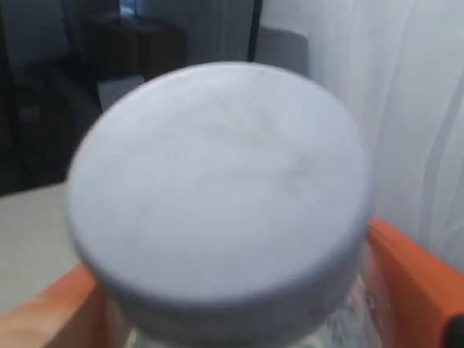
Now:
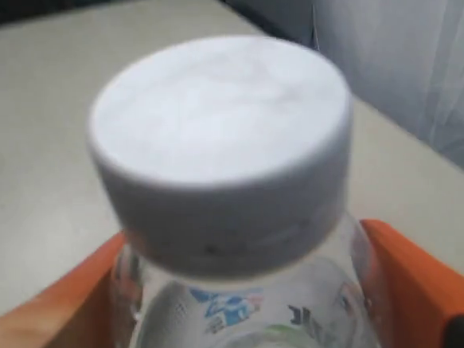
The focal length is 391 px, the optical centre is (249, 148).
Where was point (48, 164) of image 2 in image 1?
hidden
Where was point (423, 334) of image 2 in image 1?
on the gripper
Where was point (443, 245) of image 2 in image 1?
out of view
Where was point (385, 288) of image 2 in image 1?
on the gripper
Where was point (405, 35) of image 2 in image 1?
[386, 200]
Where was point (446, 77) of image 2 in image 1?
[425, 238]
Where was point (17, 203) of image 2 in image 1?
out of view
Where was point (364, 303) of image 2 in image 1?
moved
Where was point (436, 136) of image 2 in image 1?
hidden
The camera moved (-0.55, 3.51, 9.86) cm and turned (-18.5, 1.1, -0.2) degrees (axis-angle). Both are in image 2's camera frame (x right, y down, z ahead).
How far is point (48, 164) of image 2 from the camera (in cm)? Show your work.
Match in image 1: hidden, so can't triangulate
Depth: about 42.3 cm
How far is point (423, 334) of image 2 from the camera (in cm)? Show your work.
Match in image 1: it moves with the camera, so can't triangulate
Depth: about 8.2 cm
